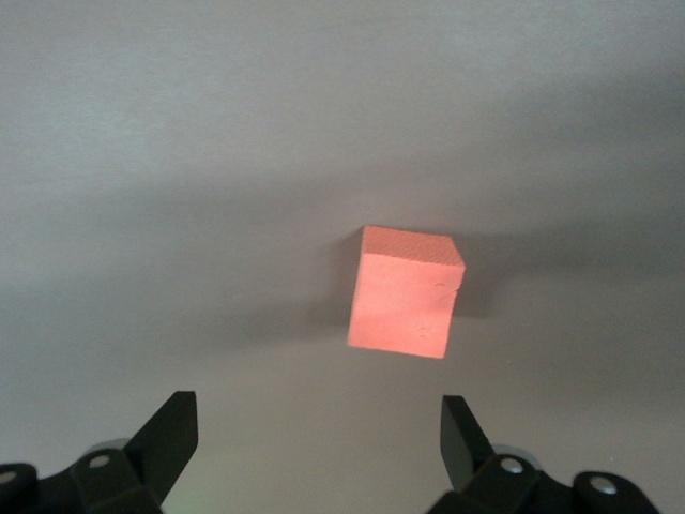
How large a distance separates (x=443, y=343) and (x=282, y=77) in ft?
0.621

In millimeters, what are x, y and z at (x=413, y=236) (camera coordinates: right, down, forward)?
(45, -17, 273)

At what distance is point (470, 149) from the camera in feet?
0.858

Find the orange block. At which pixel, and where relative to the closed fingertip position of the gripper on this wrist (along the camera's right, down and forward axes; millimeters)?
(405, 289), offset (44, -46, 72)

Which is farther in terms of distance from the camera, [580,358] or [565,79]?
[580,358]

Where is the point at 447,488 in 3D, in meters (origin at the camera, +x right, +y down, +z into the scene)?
(0.090, 0.201, 0.364)

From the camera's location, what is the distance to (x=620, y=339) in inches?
11.80

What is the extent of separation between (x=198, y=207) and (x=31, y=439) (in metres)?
0.297

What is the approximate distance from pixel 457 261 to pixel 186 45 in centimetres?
21.0

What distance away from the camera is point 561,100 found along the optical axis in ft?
0.811

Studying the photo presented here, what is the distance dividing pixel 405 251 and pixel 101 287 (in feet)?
0.785

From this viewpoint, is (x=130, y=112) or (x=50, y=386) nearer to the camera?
(x=130, y=112)

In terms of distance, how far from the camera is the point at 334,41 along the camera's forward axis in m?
0.246

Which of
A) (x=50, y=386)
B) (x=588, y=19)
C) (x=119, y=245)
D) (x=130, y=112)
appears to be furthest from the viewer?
(x=50, y=386)

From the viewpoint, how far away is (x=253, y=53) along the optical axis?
25.2 cm

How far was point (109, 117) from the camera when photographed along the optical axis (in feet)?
0.895

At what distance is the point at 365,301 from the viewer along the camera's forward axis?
0.241 m

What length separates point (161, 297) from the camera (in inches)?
12.56
